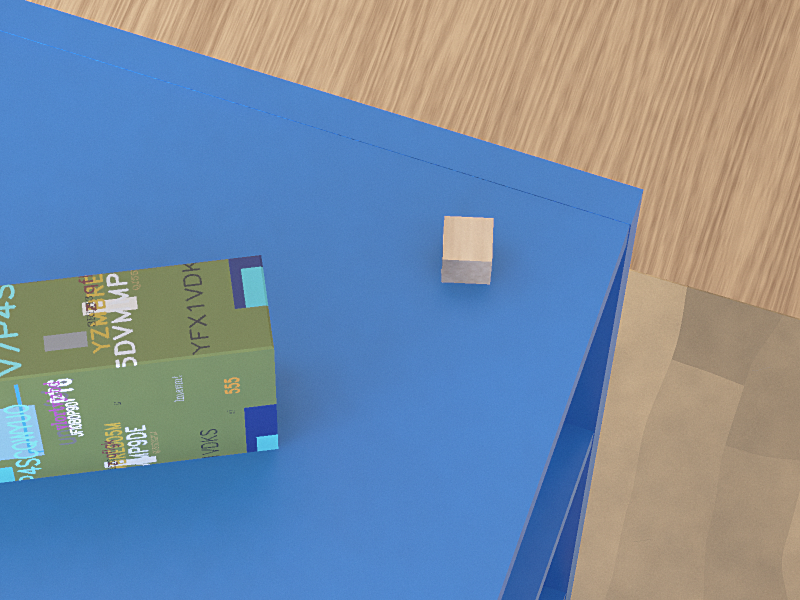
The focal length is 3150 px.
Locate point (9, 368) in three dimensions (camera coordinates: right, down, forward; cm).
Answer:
(-13.7, 2.4, 110.3)

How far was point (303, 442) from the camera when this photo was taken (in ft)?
3.897

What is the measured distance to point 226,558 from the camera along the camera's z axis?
116.6 cm

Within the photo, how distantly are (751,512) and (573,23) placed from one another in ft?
3.112

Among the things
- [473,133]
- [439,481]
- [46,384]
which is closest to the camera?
[46,384]

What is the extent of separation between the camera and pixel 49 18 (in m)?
1.270

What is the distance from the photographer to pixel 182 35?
2.694 meters

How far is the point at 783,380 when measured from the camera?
187.0 cm

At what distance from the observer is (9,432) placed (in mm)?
1140

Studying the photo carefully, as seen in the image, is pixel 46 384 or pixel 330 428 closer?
pixel 46 384

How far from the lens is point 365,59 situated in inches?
105.77

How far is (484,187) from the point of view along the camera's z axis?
123.9cm

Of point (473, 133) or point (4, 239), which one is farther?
point (473, 133)

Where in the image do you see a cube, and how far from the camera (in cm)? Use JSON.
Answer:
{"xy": [467, 250], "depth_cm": 120.5}

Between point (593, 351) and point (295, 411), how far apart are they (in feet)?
0.623

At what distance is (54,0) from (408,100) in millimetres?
319

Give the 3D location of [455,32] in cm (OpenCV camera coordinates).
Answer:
(4.8, -22.9, 270.0)

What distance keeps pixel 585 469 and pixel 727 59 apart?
4.249ft
